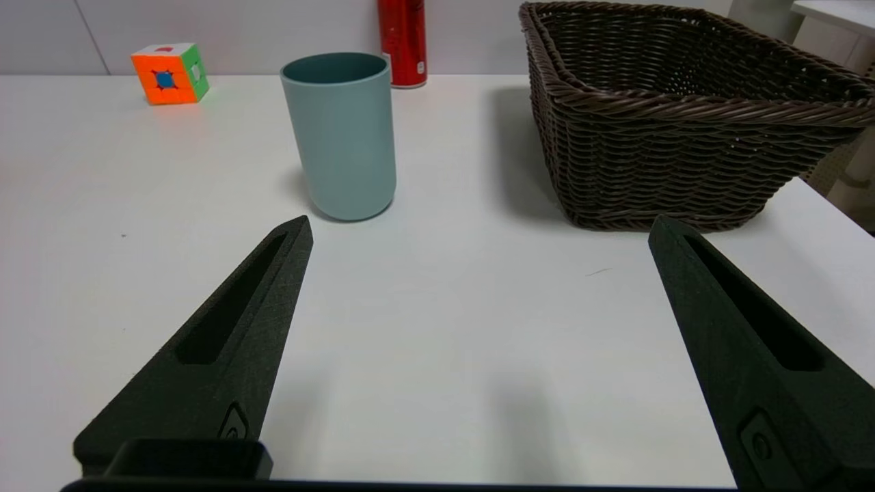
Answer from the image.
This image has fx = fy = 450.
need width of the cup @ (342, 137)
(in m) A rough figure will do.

I'd estimate 0.07m.

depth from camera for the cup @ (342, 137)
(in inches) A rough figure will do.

It's about 11in away.

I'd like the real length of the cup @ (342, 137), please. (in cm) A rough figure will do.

around 12cm

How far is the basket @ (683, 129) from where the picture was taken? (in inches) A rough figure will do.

10in from the camera.

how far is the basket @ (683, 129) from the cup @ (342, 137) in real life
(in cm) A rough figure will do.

~21cm

